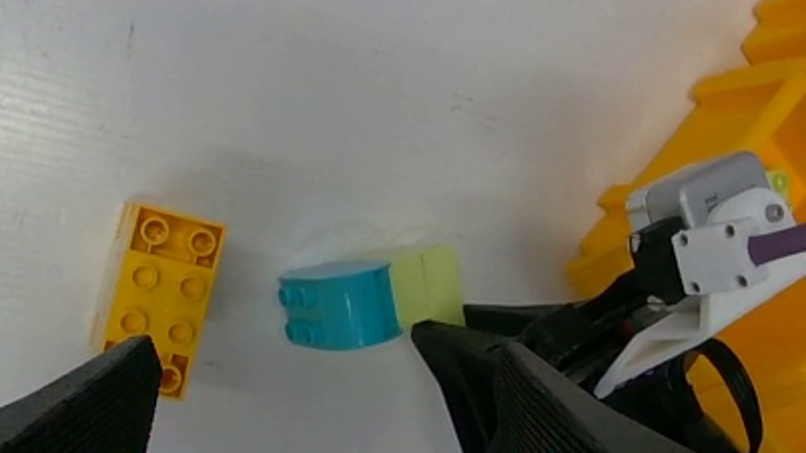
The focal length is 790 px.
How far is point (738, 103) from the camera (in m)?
0.417
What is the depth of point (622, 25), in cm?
43.7
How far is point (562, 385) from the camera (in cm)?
11.9
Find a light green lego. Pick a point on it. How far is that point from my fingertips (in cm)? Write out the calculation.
Where the fingertips would meet: at (322, 353), depth ≈ 14.9 cm
Light green lego: at (426, 273), depth ≈ 38.0 cm
Forward = object depth - fingertip depth = 38.0 - 14.9 = 23.1 cm
Right of the fingertips ≈ 4.1 cm
Down from the fingertips ≈ -1.1 cm
Distance = √(forward² + right² + down²) = √(23.1² + 4.1² + (-1.1)²) = 23.5 cm
